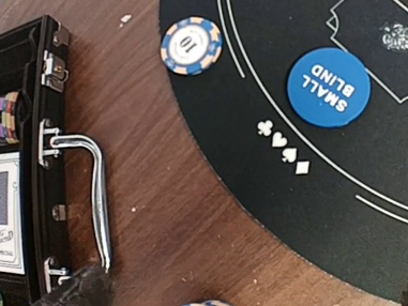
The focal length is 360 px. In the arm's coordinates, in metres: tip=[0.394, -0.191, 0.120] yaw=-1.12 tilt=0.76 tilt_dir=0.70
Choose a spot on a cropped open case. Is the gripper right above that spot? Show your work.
Cropped open case: pixel (52, 116)
Where the gripper would land: (298, 253)
Offset right in the picture ≈ -0.171 m
Offset up in the picture ≈ 0.084 m
Picture right, in the arm's axes = (cos(yaw), sin(yaw)) = (cos(-1.12), sin(-1.12)) = (0.436, -0.900)
Picture up, in the arm's axes = (-sin(yaw), cos(yaw)) = (0.900, 0.436)
Move = offset right · picture right + offset up · picture up = -0.171 · (0.436, -0.900) + 0.084 · (0.900, 0.436) = (0.001, 0.191) m
Target = tip + move = (0.394, -0.191) + (0.001, 0.191) = (0.395, 0.000) m
Distance to move = √(0.001² + 0.191²) = 0.191 m
Lined up (within 0.02 m)? 0.191 ≥ 0.02, so no
